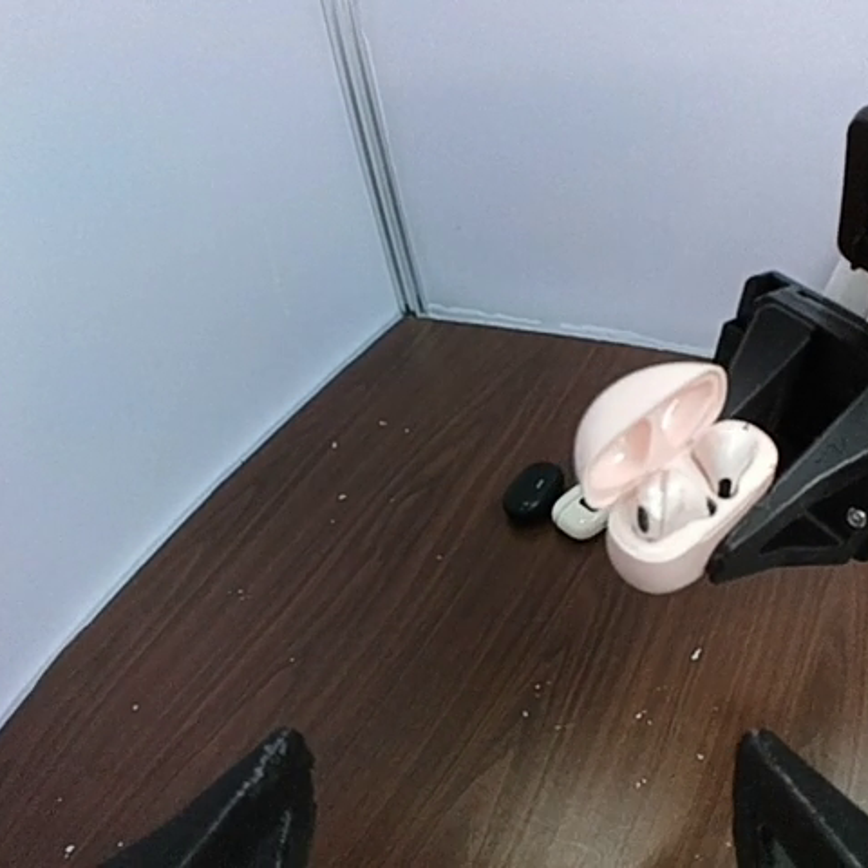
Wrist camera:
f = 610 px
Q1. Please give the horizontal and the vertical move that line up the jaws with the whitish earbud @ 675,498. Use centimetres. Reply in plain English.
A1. Needs 3.2 cm to the right and 2.6 cm up to point at the whitish earbud @ 675,498.

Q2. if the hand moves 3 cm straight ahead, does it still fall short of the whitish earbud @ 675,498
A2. yes

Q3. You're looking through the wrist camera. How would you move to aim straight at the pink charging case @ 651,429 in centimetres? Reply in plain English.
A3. Correction is 3.0 cm to the right and 3.4 cm up.

